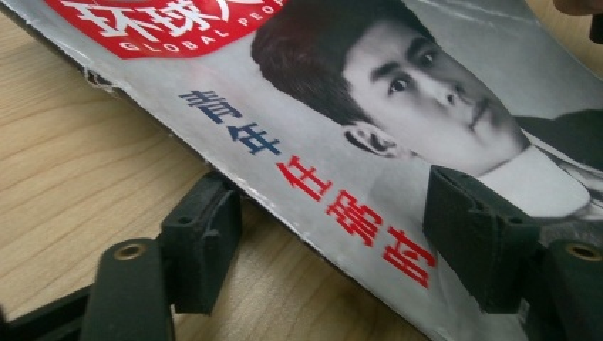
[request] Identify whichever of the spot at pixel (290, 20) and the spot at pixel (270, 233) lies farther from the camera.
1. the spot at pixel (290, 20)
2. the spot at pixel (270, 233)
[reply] 1. the spot at pixel (290, 20)
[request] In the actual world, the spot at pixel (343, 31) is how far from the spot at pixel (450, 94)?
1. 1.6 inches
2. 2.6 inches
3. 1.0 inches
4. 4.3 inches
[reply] 2. 2.6 inches
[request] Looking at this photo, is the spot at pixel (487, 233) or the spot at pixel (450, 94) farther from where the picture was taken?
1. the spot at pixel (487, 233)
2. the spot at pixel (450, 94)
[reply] 2. the spot at pixel (450, 94)
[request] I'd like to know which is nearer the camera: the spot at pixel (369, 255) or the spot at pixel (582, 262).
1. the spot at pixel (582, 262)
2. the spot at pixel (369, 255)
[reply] 1. the spot at pixel (582, 262)
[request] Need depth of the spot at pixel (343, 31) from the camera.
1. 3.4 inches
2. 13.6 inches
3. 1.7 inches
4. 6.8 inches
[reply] 4. 6.8 inches
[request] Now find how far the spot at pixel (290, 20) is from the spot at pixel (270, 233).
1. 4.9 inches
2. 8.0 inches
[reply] 1. 4.9 inches
